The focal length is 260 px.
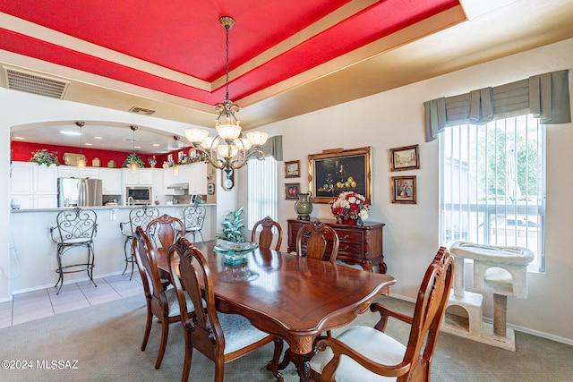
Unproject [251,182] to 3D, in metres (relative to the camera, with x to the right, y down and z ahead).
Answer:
(-0.73, -0.19, 5.45)

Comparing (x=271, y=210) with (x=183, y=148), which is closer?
(x=271, y=210)

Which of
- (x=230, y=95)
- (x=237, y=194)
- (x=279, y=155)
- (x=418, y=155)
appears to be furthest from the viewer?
(x=237, y=194)

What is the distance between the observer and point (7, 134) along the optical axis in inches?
131

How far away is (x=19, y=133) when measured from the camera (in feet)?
20.0

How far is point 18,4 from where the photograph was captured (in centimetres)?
217

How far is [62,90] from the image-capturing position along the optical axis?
330cm

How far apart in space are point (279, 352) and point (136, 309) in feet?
6.67

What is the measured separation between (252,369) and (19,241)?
12.5 ft

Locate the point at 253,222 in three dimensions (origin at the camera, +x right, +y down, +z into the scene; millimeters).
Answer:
(-671, 643, 5398)

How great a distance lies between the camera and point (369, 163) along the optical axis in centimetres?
357

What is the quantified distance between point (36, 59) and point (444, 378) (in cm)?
475

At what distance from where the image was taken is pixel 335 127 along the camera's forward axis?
3.98 meters

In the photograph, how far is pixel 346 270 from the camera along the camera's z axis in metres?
2.05

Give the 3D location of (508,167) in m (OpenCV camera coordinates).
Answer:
(2.22, -0.23, 2.63)

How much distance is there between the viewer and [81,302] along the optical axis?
3.25 meters

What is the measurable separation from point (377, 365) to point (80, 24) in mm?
3495

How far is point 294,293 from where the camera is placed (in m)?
1.57

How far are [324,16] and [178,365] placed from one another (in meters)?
3.14

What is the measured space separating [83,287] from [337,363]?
409cm

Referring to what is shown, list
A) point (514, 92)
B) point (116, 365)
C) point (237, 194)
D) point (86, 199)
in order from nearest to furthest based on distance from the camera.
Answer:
point (116, 365), point (514, 92), point (237, 194), point (86, 199)

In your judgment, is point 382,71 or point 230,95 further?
point 230,95
